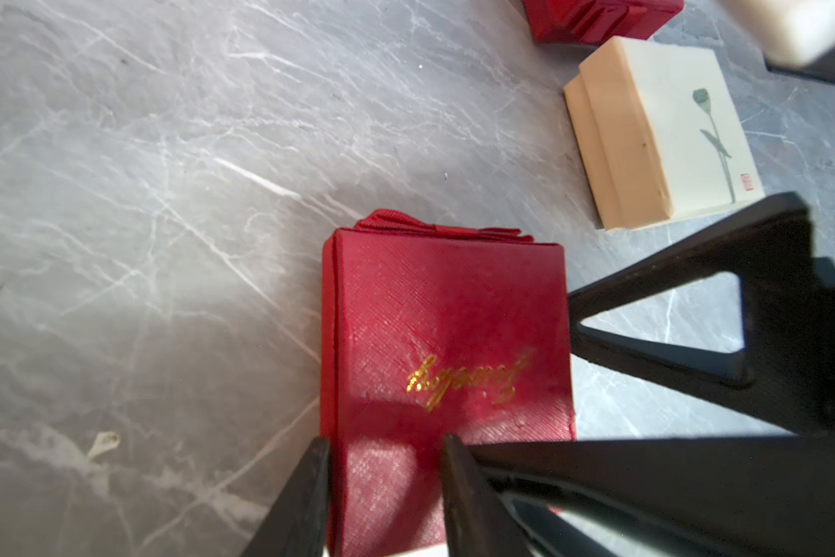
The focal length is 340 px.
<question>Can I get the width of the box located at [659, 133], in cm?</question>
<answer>9.0 cm.</answer>
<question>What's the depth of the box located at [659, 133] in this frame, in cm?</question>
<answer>16.0 cm.</answer>
